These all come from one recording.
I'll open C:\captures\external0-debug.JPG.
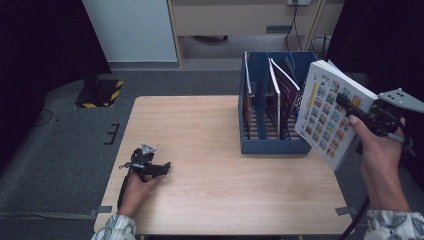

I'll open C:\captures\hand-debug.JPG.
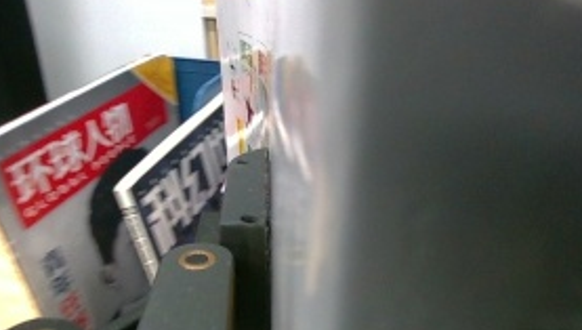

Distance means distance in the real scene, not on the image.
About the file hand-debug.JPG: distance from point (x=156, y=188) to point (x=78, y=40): 1.686 m
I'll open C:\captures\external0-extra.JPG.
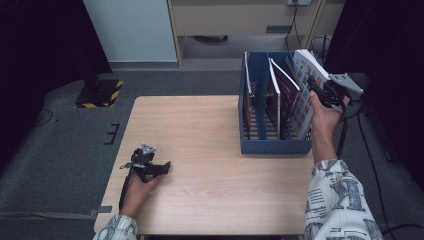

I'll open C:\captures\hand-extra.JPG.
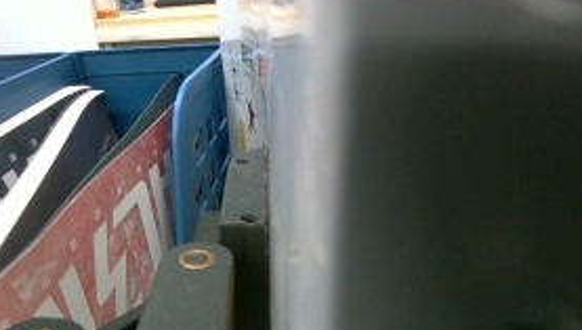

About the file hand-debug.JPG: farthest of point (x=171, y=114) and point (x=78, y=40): point (x=78, y=40)
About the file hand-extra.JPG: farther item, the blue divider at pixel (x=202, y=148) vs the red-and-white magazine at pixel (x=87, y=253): the blue divider
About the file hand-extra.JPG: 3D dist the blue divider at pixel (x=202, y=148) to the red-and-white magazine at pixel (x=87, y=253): 0.075 m
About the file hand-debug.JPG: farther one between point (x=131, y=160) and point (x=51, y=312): point (x=131, y=160)
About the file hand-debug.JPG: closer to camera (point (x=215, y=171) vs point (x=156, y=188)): point (x=156, y=188)
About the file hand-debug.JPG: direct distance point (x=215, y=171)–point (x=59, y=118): 0.114 m
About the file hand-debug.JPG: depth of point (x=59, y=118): 0.306 m
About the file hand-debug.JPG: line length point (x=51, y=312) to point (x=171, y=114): 0.207 m
